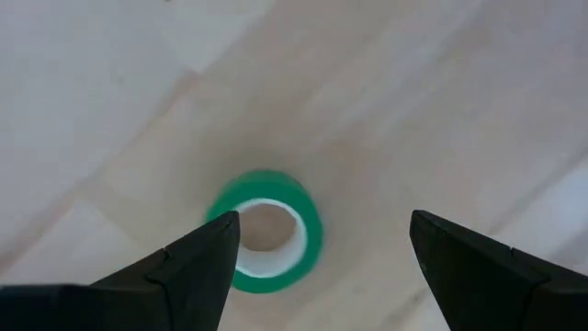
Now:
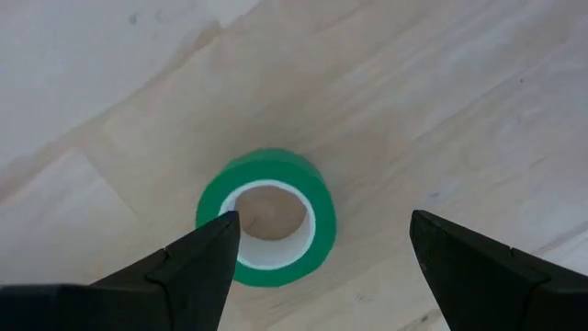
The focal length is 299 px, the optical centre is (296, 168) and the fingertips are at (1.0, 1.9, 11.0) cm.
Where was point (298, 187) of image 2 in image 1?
[285, 201]
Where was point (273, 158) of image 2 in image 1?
[259, 180]
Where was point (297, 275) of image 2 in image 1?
[294, 279]
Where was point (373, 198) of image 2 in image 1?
[353, 202]
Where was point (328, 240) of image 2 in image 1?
[316, 245]
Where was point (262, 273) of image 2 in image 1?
[262, 281]
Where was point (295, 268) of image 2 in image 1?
[292, 273]
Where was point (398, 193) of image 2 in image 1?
[374, 195]
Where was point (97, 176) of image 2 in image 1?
[105, 220]
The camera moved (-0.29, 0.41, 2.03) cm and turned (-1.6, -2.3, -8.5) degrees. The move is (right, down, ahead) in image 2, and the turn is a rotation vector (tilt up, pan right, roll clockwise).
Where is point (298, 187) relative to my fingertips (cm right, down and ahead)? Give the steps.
In image 1: (285, 201)
Lens distortion: small
With the camera's turn undone = (285, 201) rotated by (1.6, 2.3, 8.5) degrees = (293, 191)
Parallax in x = 293 - 298 = -5 px, too small to triangulate
Depth ≈ 12.6 cm
Right of the camera = (x - centre x) * depth / focal length = (298 - 296) * 12.6 / 299 = 0.1 cm
Down from the camera = (y - centre y) * depth / focal length = (187 - 168) * 12.6 / 299 = 0.8 cm
Offset = (right, down, depth) - fingertips = (0.1, 0.8, 12.6) - (1.0, 1.9, 11.0) = (-0.9, -1.1, 1.6) cm
Between the fingers? no
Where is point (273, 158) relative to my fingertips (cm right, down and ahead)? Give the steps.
In image 1: (259, 180)
Lens distortion: small
With the camera's turn undone = (259, 180) rotated by (1.6, 2.3, 8.5) degrees = (270, 167)
Parallax in y = 167 - 158 = 9 px, too small to triangulate
Depth ≈ 12.8 cm
Right of the camera = (x - centre x) * depth / focal length = (273 - 296) * 12.8 / 299 = -1.0 cm
Down from the camera = (y - centre y) * depth / focal length = (158 - 168) * 12.8 / 299 = -0.4 cm
Offset = (right, down, depth) - fingertips = (-1.0, -0.4, 12.8) - (1.0, 1.9, 11.0) = (-2.0, -2.3, 1.8) cm
Between the fingers? no
